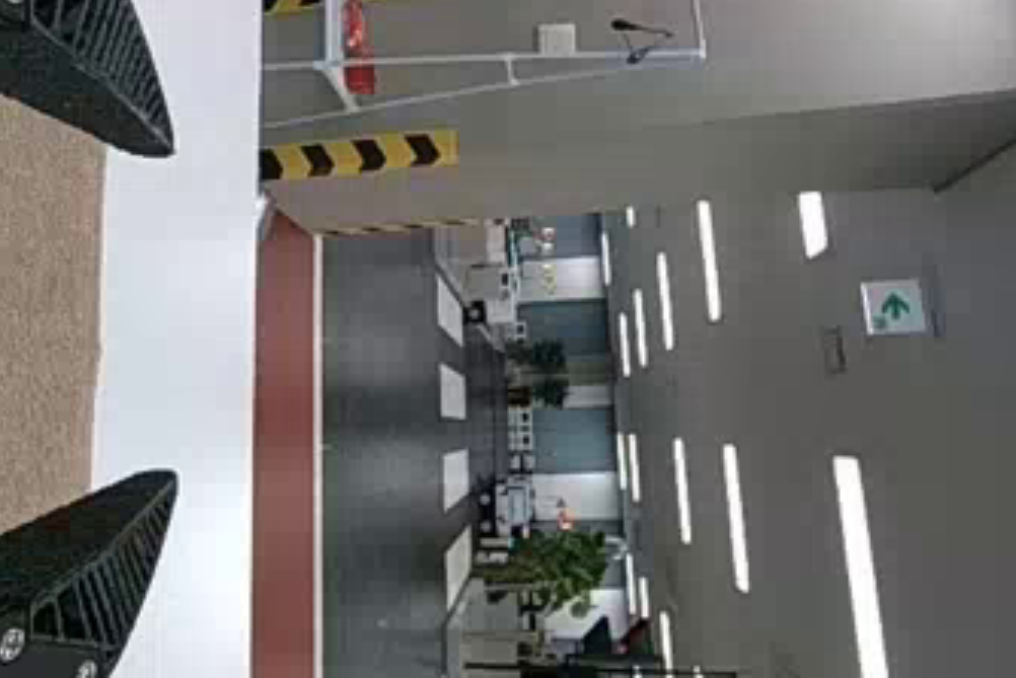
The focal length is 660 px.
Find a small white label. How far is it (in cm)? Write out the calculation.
Position in the image: (895, 311)
Edge pixels: (866, 309), (923, 305)
Span in pixels = √((923 - 866)² + (309 - 305)²) = 57 px
Real span ≈ 22.7 cm
Distance = focal length · real span / span in pixels = 660 · 22.7 / 57 = 262.8 cm
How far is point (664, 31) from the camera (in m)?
1.986
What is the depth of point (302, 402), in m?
3.018
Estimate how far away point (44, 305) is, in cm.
32.6
